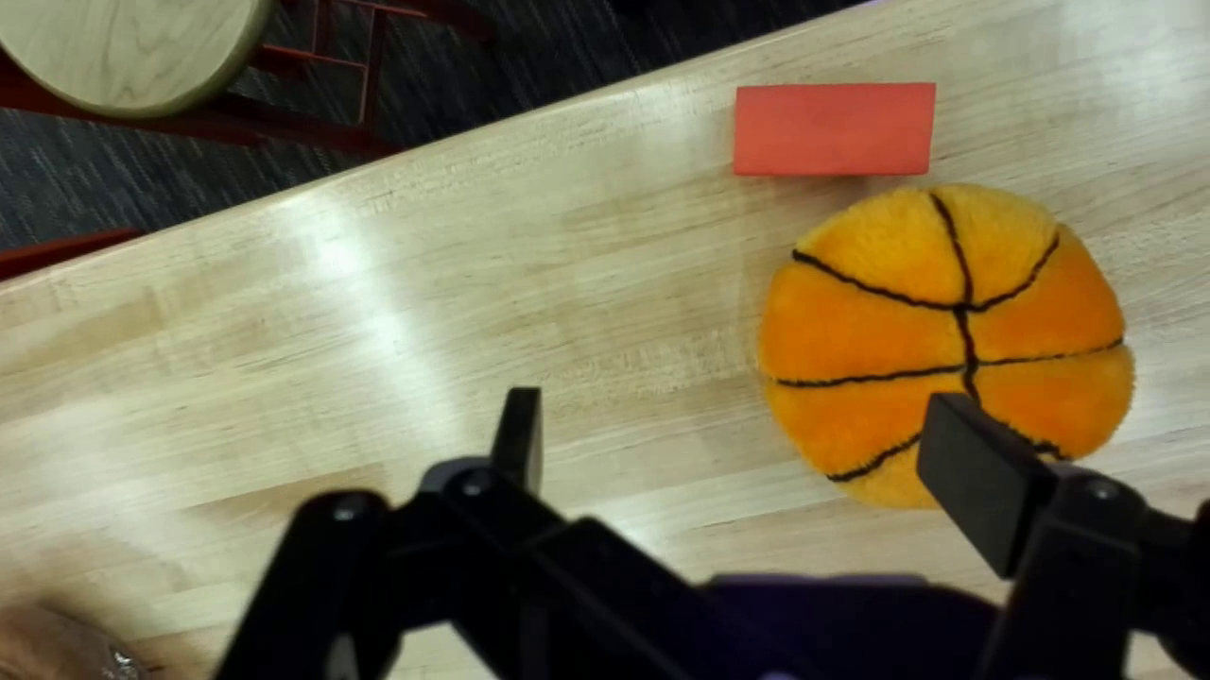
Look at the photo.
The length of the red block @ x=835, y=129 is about 8 cm.
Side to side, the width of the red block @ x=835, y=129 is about 4 cm.
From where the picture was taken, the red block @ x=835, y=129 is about 29 cm away.
